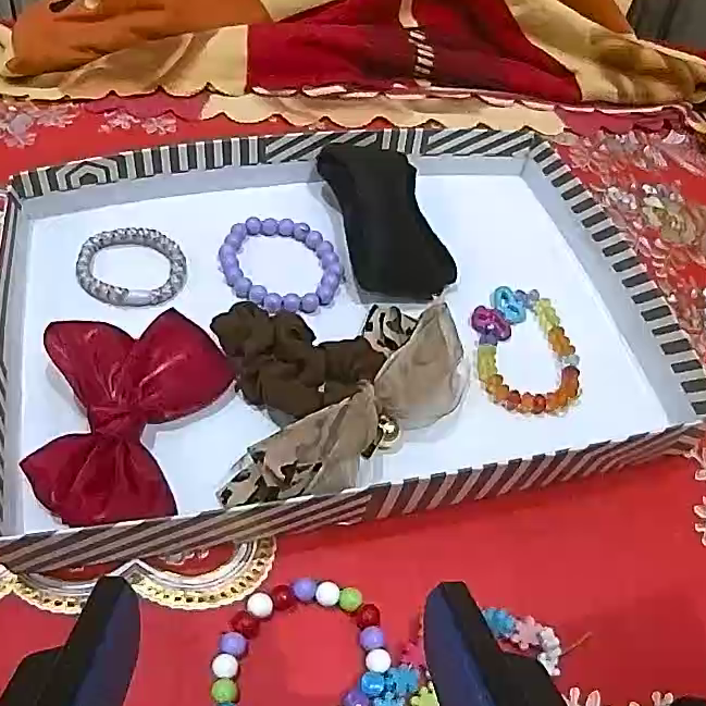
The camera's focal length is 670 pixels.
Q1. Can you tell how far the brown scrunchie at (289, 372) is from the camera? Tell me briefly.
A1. The camera is 288 mm from the brown scrunchie at (289, 372).

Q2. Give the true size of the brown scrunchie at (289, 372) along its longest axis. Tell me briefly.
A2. Approximately 67 mm.

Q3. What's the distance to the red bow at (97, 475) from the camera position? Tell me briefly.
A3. It's 262 mm away.

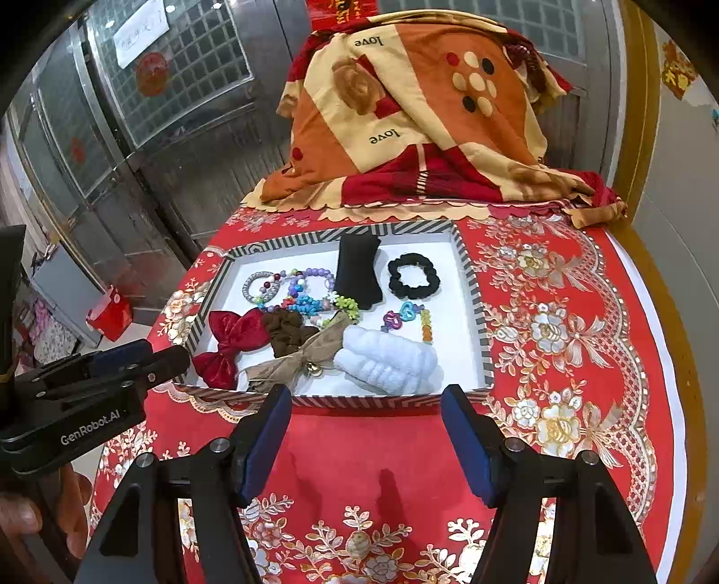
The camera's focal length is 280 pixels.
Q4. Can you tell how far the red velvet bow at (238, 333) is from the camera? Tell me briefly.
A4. The camera is 298 mm from the red velvet bow at (238, 333).

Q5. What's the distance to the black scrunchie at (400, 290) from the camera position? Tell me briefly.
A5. It's 305 mm away.

